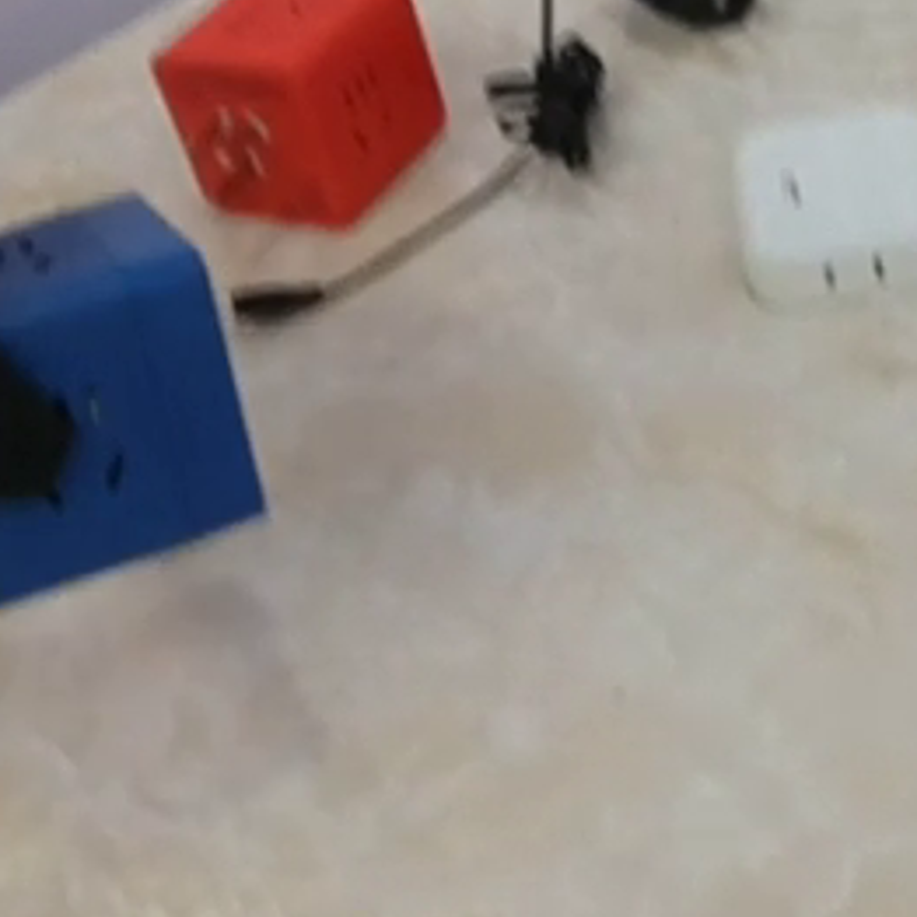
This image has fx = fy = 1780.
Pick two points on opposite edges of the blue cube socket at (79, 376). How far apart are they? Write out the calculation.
Physical size ≈ 7.1 cm
Edges: (37, 223), (129, 557)
Apparent size = √((129 - 37)² + (557 - 223)²) = 346 px
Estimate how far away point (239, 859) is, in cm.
38.0
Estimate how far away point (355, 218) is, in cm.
53.7
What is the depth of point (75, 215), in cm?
36.2
